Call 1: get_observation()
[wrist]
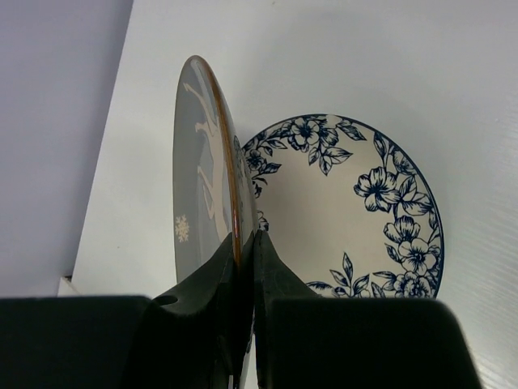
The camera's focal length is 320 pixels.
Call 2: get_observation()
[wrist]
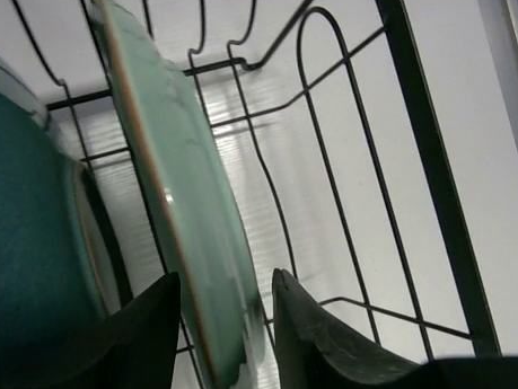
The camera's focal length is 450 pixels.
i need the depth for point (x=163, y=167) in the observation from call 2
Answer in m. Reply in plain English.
It's roughly 0.11m from the lens.
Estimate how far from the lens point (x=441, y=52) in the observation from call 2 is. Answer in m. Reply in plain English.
Somewhere near 0.35m.
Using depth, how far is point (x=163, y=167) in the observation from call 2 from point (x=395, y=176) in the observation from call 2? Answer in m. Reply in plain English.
Straight line: 0.26m.
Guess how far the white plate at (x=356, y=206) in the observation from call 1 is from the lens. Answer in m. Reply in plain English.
0.26m.
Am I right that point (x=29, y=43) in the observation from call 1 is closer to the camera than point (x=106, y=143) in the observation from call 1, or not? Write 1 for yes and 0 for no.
1
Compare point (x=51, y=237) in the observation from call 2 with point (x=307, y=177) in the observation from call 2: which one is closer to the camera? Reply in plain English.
Point (x=51, y=237) in the observation from call 2.
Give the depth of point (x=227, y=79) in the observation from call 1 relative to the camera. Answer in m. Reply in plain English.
I'd say 0.35m.
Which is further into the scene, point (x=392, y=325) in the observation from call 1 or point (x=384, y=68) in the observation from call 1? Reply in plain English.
Point (x=384, y=68) in the observation from call 1, it's more distant.
